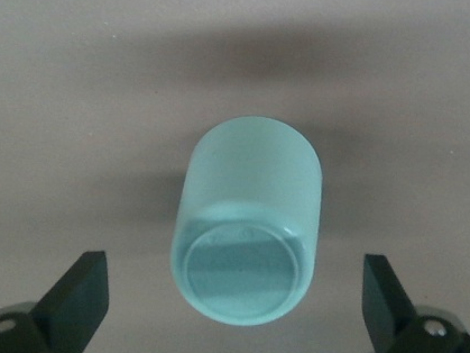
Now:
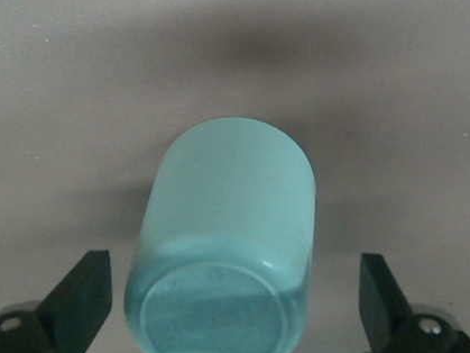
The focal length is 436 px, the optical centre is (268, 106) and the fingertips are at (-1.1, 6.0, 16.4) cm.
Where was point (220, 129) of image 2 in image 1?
[246, 125]
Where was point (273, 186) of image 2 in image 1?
[290, 172]
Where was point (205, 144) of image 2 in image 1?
[234, 136]
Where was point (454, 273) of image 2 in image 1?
[442, 268]
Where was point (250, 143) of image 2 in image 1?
[272, 136]
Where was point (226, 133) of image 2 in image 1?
[251, 127]
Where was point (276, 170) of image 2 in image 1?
[293, 159]
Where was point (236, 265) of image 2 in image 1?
[264, 227]
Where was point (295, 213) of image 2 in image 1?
[308, 196]
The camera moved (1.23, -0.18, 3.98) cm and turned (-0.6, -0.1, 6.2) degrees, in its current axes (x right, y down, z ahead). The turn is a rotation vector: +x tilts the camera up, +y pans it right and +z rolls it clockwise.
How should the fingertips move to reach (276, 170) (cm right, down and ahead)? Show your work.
Same point in image 1: (293, 159)
Lens distortion: small
With the camera's turn undone = (293, 159) rotated by (0.6, 0.1, -6.2) degrees = (299, 151)
Disparity in x = 299 − 276 = 23 px
Pixels from centre = 299 − 268 = 31 px
Depth = (focal length × move right − pixels from centre × move ahead) ÷ disparity = (436 × 1.23 − 31 × 3.98) ÷ 23 = (536.28 − 123.38) ÷ 23 = 412.9 ÷ 23 = 18.0 cm
Right of the camera = (x − centre x) × depth ÷ focal length = (276 − 268) × 18.0 ÷ 436 = 0.3 cm
Down from the camera = (y − centre y) × depth ÷ focal length = (170 − 106) × 18.0 ÷ 436 = 2.6 cm
From the fingertips = (right, down, depth) − fingertips = (0.3, 2.6, 18.0) − (-1.1, 6.0, 16.4) = (1.4, -3.4, 1.6) cm
Is that point where the fingertips would close? no
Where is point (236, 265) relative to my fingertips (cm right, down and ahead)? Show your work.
Same point in image 1: (264, 227)
Lens distortion: small
With the camera's turn undone = (264, 227) rotated by (0.6, 0.1, -6.2) degrees = (278, 222)
Disparity in y = 222 − 265 = -43 px
Pixels from centre = 222 − 106 = 116 px
Depth = (focal length × move down − pixels from centre × move ahead) ÷ disparity = (436 × (-0.18) − 116 × 3.98) ÷ (-43) = (-78.48 − 461.68) ÷ (-43) = -540.16 ÷ (-43) = 12.6 cm
Right of the camera = (x − centre x) × depth ÷ focal length = (236 − 268) × 12.6 ÷ 436 = -0.9 cm
Down from the camera = (y − centre y) × depth ÷ focal length = (265 − 106) × 12.6 ÷ 436 = 4.6 cm
From the fingertips = (right, down, depth) − fingertips = (-0.9, 4.6, 12.6) − (-1.1, 6.0, 16.4) = (0.2, -1.4, -3.8) cm
Is that point where the fingertips would close? maybe
